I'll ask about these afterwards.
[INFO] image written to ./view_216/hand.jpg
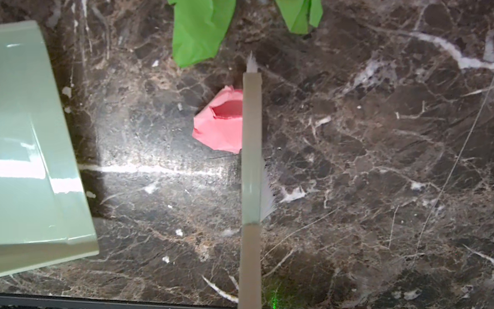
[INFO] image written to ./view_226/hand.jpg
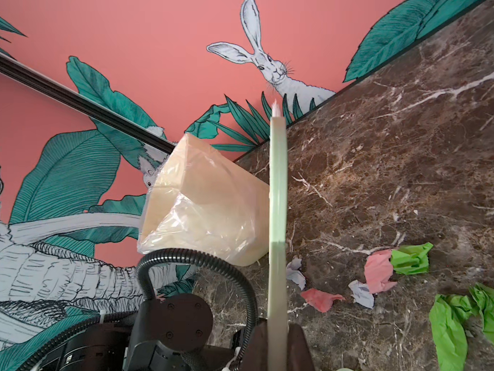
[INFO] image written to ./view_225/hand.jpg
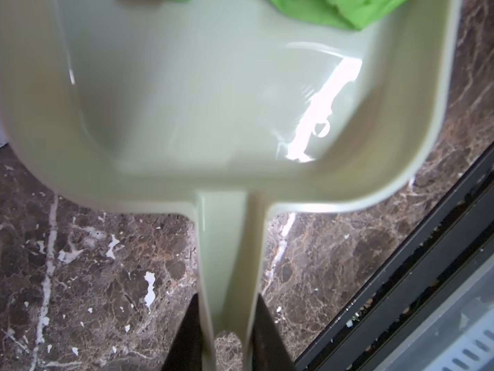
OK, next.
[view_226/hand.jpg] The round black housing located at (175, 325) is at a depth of 0.238 m.
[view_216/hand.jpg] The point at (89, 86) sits 0.180 m from the camera.
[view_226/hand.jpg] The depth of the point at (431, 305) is 0.281 m.
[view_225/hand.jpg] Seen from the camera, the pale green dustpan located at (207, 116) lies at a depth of 0.082 m.
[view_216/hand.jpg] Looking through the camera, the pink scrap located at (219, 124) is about 0.185 m away.
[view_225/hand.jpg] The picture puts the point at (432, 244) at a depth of 0.189 m.
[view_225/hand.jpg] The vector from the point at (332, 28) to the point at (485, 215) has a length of 0.187 m.
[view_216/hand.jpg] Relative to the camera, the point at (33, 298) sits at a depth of 0.229 m.
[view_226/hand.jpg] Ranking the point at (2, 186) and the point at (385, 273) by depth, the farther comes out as the point at (2, 186).
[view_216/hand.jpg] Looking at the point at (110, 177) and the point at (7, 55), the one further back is the point at (110, 177).
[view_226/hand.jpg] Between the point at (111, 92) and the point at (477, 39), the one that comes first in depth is the point at (477, 39).
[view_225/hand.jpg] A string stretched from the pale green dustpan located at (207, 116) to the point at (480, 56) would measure 0.179 m.
